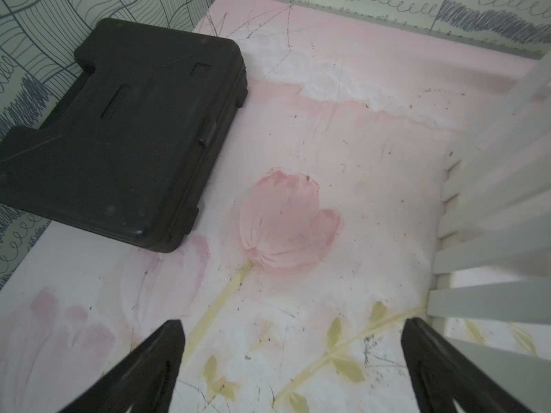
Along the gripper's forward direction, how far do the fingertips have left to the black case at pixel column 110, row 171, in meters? Something like 0.133 m.
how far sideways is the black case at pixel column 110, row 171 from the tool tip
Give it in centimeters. About 16.2 cm to the left.
